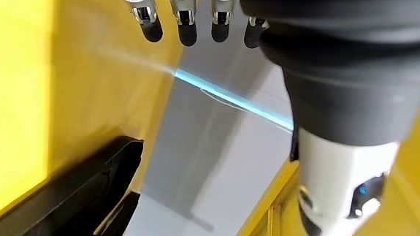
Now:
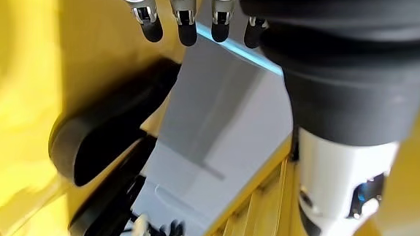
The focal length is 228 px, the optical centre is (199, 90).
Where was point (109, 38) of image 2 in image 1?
[93, 106]
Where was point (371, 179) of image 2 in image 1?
on the gripper
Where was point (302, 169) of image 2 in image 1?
on the gripper
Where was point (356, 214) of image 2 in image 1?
on the gripper
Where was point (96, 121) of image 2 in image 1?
[78, 190]
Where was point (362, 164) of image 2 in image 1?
on the gripper
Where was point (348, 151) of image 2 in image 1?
on the gripper
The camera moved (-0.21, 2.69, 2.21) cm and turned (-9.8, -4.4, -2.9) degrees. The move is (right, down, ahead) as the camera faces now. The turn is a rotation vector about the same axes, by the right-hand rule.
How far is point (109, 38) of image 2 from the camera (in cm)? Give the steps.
In image 1: (93, 106)
Lens distortion: small
With the camera's turn undone = (93, 106) rotated by (9.8, 4.4, 2.9) degrees = (114, 62)
Disparity in y = 62 − 38 = 24 px
Pixels from centre = 62 − 90 = -28 px
Depth = (focal length × move down − pixels from centre × move ahead) ÷ disparity = (228 × 2.69 − (-28) × 2.21) ÷ 24 = (613.32 − (-61.88)) ÷ 24 = 675.2 ÷ 24 = 28.1 cm
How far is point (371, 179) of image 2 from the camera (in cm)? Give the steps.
In image 1: it moves with the camera, so can't triangulate
Depth by eye ≈ 6.4 cm
